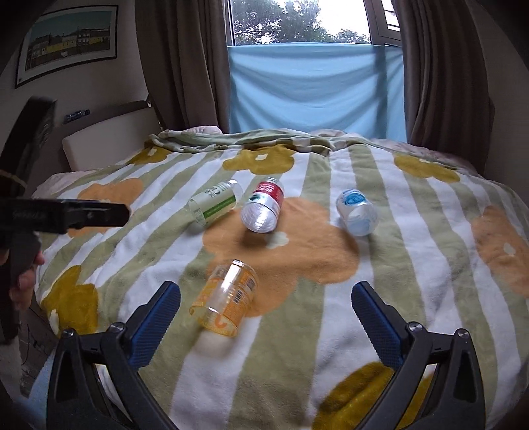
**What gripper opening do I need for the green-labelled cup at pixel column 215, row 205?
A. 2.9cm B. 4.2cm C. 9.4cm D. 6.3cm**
D.

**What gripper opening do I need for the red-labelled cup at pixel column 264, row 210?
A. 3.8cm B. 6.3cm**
B.

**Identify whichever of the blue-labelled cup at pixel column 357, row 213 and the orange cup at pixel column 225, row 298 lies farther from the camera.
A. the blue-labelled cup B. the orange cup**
A.

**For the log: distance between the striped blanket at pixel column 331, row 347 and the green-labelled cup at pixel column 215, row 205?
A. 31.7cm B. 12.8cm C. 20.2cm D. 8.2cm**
A.

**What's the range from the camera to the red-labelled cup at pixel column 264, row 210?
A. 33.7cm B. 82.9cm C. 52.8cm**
A.

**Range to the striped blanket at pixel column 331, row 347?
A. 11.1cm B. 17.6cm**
B.

